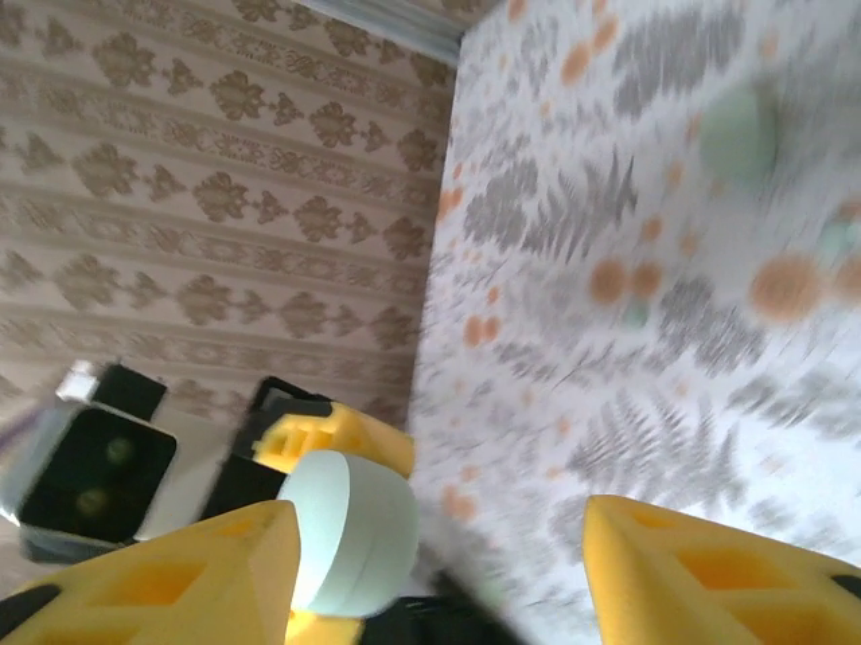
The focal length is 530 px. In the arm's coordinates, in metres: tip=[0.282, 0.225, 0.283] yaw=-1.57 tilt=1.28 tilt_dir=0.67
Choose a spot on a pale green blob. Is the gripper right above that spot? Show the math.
Pale green blob: pixel (736, 136)
Where the gripper would land: right of the picture
Gap right in the picture ≈ -0.052 m
Gap up in the picture ≈ 0.228 m
Picture right, in the arm's axes = (cos(yaw), sin(yaw)) = (cos(-1.57), sin(-1.57)) = (0.001, -1.000)
Picture up, in the arm's axes = (-sin(yaw), cos(yaw)) = (1.000, 0.001)
Move = gap right × picture right + gap up × picture up = -0.052 × (0.001, -1.000) + 0.228 × (1.000, 0.001) = (0.228, 0.052) m
New position = tip + move = (0.282, 0.225) + (0.228, 0.052) = (0.510, 0.277) m
Length of the move = √(0.228² + 0.052²) = 0.234 m
Lined up (within 0.02 m)? 0.234 ≥ 0.02, so no
